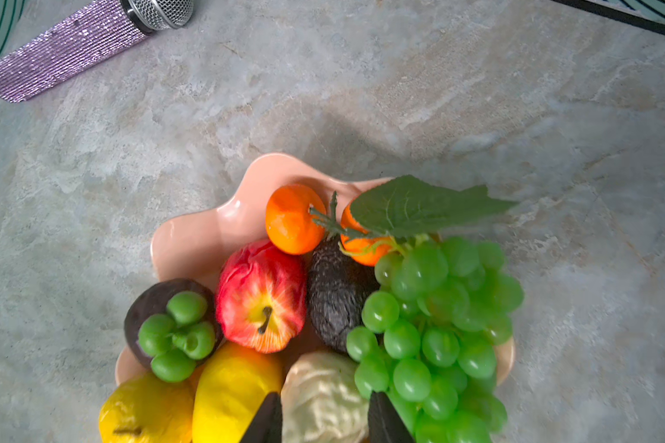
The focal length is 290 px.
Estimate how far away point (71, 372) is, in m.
0.29
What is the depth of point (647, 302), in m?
0.20
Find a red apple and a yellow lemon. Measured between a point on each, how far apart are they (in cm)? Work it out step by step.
Red apple: pixel (262, 286), depth ≈ 18.0 cm
Yellow lemon: pixel (147, 410), depth ≈ 16.7 cm
Gap across the image ≈ 9.1 cm
Depth gap = 18.0 - 16.7 = 1.3 cm
Total distance = √(gap across the image² + depth gap²) = √(9.1² + 1.3²) = 9.2 cm
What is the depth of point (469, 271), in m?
0.13
